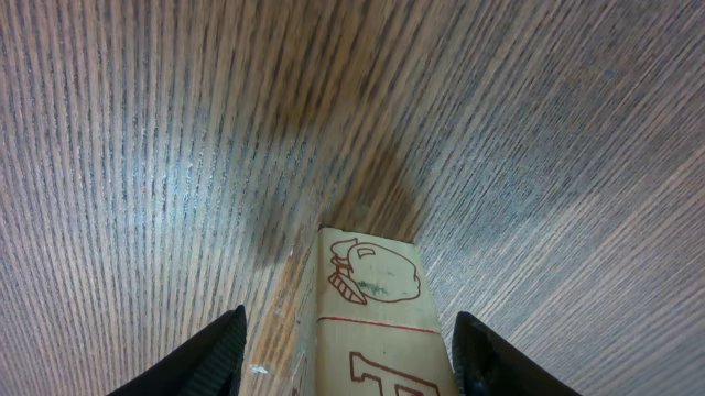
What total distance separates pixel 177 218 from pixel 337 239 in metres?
0.044

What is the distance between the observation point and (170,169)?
0.089 m

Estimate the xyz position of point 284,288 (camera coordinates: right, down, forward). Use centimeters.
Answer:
(-2.1, 3.0, 11.6)

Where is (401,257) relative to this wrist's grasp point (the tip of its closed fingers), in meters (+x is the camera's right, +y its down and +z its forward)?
(0.015, -0.017, 0.008)

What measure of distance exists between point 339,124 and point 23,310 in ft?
0.404

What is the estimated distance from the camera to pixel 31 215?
0.313 feet

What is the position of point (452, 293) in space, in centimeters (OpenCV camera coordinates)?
(3.5, 3.3, 12.1)

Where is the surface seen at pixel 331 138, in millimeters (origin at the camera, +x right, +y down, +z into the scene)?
(-4, -14, 86)

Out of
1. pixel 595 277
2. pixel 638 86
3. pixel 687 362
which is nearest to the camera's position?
pixel 638 86

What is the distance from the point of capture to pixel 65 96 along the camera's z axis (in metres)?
0.078

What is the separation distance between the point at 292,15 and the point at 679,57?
3.36 inches

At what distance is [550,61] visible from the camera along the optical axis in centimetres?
7.8

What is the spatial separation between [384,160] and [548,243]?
2.39 inches

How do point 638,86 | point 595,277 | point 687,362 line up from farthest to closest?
point 687,362 → point 595,277 → point 638,86

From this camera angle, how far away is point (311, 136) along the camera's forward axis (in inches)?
3.38

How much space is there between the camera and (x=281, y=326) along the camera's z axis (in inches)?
5.00

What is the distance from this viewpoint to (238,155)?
0.088m

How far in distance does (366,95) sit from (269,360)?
4.34 inches

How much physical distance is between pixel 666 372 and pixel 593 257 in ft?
0.326

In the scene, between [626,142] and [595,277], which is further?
[595,277]

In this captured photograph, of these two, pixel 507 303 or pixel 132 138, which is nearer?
pixel 132 138

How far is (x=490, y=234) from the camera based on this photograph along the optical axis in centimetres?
10.7

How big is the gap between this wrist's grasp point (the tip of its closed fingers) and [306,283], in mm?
19

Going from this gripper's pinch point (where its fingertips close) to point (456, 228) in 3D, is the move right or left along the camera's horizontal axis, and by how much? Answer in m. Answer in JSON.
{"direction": "right", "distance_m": 0.032}

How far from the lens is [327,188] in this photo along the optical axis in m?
0.095

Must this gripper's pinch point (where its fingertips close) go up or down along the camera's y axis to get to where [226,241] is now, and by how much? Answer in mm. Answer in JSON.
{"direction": "up", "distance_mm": 22}
